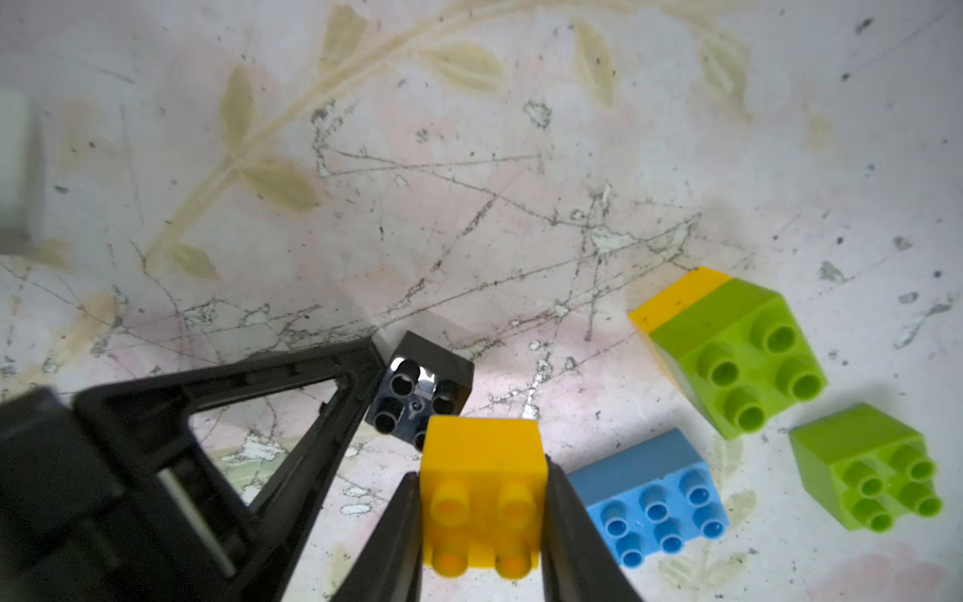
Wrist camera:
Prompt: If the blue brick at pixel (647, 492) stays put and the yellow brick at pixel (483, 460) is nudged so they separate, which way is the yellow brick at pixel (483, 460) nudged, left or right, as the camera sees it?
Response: left

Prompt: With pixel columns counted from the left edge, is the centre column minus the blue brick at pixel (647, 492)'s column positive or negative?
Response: negative

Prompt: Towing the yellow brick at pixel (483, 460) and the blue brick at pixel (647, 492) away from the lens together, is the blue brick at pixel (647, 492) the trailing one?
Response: no

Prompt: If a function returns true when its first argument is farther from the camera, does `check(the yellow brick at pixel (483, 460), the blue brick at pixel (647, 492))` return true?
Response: no

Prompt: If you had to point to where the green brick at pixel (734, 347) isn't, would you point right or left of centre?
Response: left

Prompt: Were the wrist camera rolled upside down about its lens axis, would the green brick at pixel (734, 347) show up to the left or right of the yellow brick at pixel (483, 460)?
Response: left

